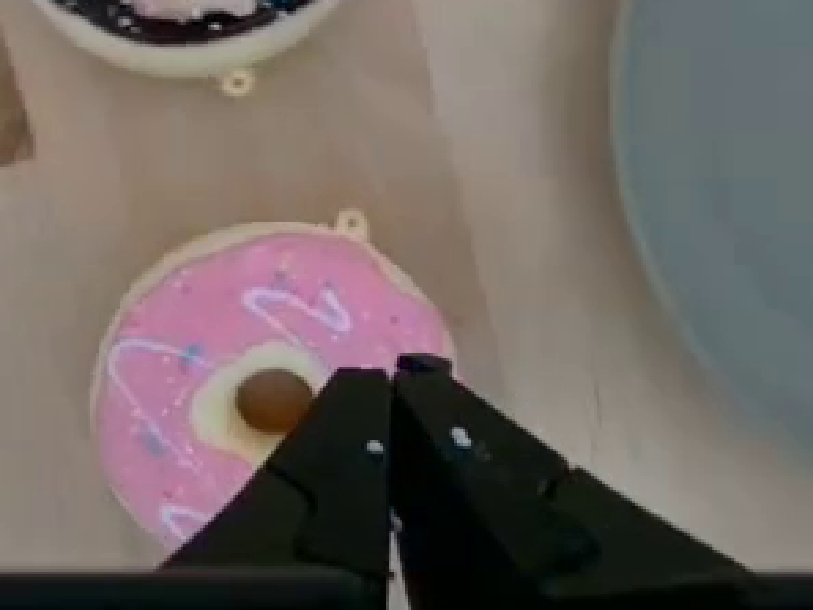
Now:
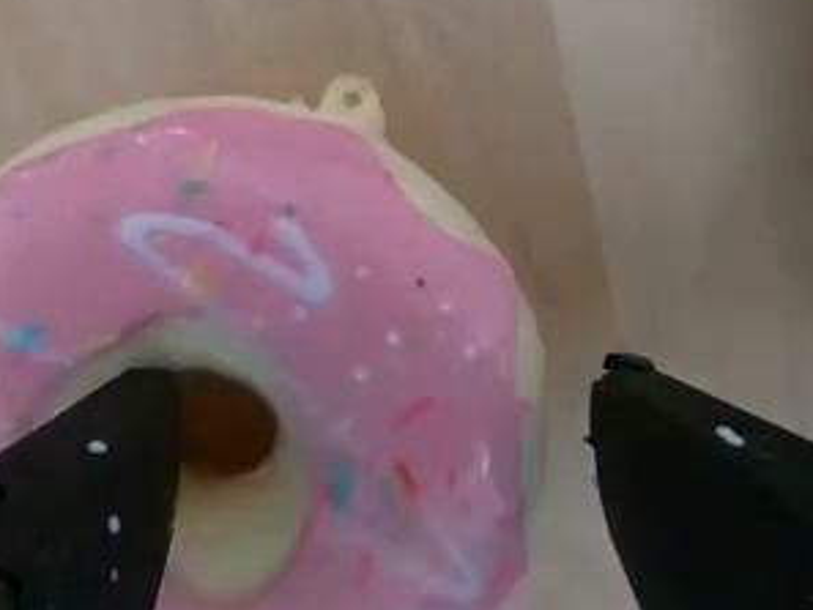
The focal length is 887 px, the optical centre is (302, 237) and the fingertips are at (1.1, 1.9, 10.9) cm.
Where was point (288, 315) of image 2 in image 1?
[329, 340]
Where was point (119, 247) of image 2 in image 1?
[242, 307]
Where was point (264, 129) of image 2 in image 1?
[313, 243]
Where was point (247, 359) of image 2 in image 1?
[307, 363]
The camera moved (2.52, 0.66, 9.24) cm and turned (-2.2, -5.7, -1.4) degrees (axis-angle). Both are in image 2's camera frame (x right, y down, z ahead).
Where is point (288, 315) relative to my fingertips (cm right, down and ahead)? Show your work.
Same point in image 1: (329, 340)
Lens distortion: small
Corrected for the turn = (329, 340) rotated by (2.2, 5.7, 1.4) degrees = (415, 308)
Disparity in x = 415 − 288 = 127 px
Pixels from centre = 415 − 302 = 113 px
Depth = (focal length × move right − pixels from centre × move ahead) / disparity = (887 × 2.52 − 113 × 9.24) / 127 = (2235.24 − 1044.12) / 127 = 1191.12 / 127 = 9.4 cm
Right of the camera = (x − centre x) × depth / focal length = (288 − 302) × 9.4 / 887 = -0.1 cm
Down from the camera = (y − centre y) × depth / focal length = (315 − 237) × 9.4 / 887 = 0.8 cm
From the fingertips = (right, down, depth) − fingertips = (-0.1, 0.8, 9.4) − (1.1, 1.9, 10.9) = (-1.2, -1.1, -1.5) cm
Between the fingers? maybe
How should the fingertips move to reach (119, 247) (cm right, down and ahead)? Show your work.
Same point in image 1: (242, 307)
Lens distortion: small
Corrected for the turn = (242, 307) rotated by (2.2, 5.7, 1.4) degrees = (329, 272)
Disparity in x = 329 − 119 = 210 px
Pixels from centre = 329 − 302 = 27 px
Depth = (focal length × move right − pixels from centre × move ahead) / disparity = (887 × 2.52 − 27 × 9.24) / 210 = (2235.24 − 249.48) / 210 = 1985.76 / 210 = 9.5 cm
Right of the camera = (x − centre x) × depth / focal length = (119 − 302) × 9.5 / 887 = -2.0 cm
Down from the camera = (y − centre y) × depth / focal length = (247 − 237) × 9.5 / 887 = 0.1 cm
From the fingertips = (right, down, depth) − fingertips = (-2.0, 0.1, 9.5) − (1.1, 1.9, 10.9) = (-3.1, -1.8, -1.4) cm
Between the fingers? no
